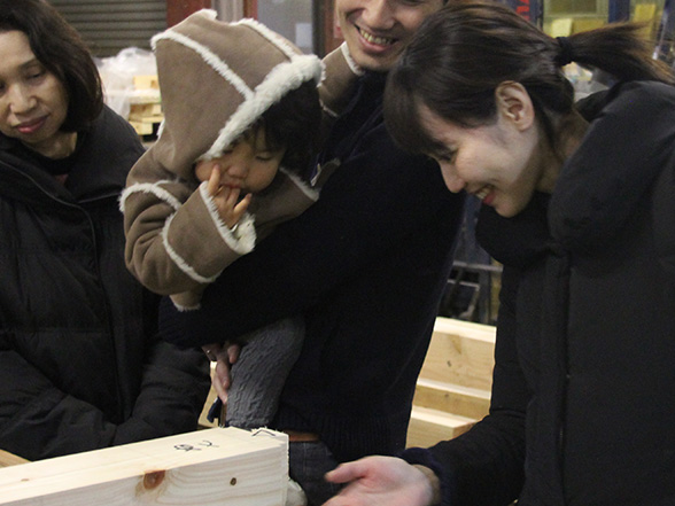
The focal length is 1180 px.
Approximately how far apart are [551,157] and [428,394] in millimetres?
2111

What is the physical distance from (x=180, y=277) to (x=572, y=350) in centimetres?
55

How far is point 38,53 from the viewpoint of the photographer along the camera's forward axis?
2.20 m

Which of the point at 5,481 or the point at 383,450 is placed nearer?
the point at 5,481

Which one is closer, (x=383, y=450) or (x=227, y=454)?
(x=227, y=454)

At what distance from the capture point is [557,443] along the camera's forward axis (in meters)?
1.48

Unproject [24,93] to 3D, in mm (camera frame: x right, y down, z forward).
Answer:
(-574, -294, 2181)

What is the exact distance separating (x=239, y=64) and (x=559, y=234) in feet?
1.72

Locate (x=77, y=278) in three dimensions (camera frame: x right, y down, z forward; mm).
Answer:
(-472, 45, 2173)

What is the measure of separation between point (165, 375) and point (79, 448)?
8.2 inches

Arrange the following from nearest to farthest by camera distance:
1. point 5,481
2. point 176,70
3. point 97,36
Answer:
point 5,481
point 176,70
point 97,36

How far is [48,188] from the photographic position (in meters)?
2.17

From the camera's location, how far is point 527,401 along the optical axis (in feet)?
5.56

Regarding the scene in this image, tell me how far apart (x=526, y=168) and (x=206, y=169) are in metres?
0.47

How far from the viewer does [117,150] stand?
2.28m

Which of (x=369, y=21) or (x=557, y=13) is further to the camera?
(x=557, y=13)

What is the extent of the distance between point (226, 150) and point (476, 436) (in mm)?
541

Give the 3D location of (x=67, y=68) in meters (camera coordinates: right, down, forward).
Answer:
(-0.51, -0.35, 2.23)

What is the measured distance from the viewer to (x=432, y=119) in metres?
1.46

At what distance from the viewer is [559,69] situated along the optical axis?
1.48 m

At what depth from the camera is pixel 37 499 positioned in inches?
52.4

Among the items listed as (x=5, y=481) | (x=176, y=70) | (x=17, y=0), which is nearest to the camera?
(x=5, y=481)

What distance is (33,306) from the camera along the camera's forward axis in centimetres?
216
